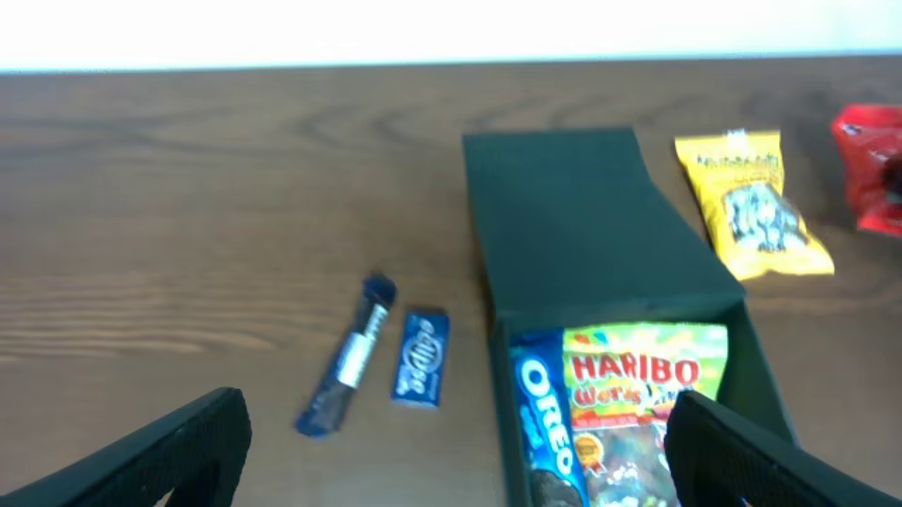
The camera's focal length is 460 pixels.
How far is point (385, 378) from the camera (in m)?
0.401
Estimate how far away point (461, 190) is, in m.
0.489
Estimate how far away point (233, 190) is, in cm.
48.0
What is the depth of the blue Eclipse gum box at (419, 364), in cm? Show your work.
Real span ≈ 8.2 cm
Opposite edges: (414, 406), (427, 309)
Apparent span = √((427 − 414)² + (406 − 309)²) = 98 px
Depth = focal length × real span ÷ apparent span = 460 × 8.2 ÷ 98 = 38.5 cm
